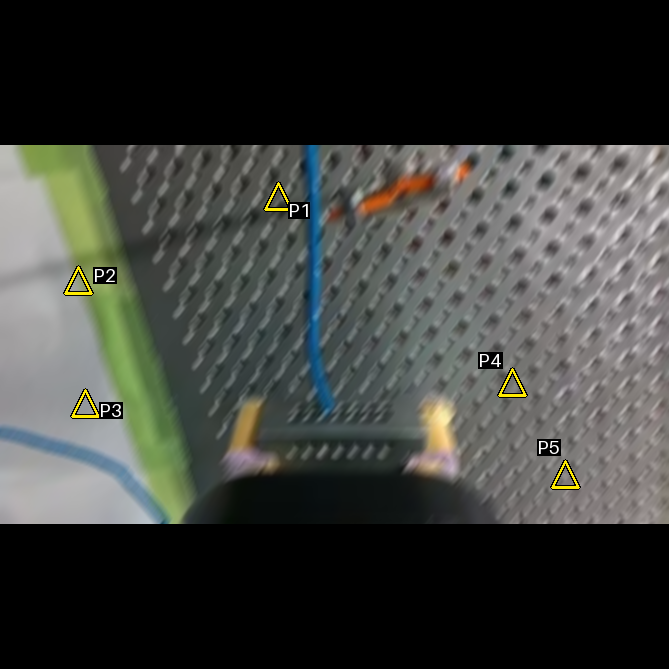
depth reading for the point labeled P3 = 385 mm
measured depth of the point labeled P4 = 328 mm
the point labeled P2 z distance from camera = 345 mm
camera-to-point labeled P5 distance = 347 mm
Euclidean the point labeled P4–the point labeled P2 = 316 mm
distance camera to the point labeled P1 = 304 mm
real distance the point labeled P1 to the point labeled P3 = 232 mm
